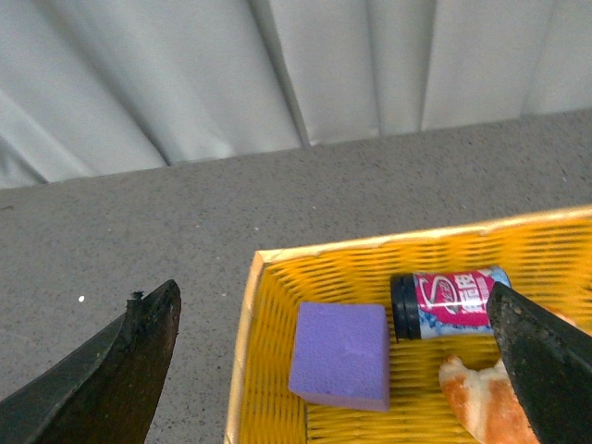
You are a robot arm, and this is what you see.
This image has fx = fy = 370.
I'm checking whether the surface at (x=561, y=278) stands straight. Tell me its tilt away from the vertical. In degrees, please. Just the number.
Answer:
40
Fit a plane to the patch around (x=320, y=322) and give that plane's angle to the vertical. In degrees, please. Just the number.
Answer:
88
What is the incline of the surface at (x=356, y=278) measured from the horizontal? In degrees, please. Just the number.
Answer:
71
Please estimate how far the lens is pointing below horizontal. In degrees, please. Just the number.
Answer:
53
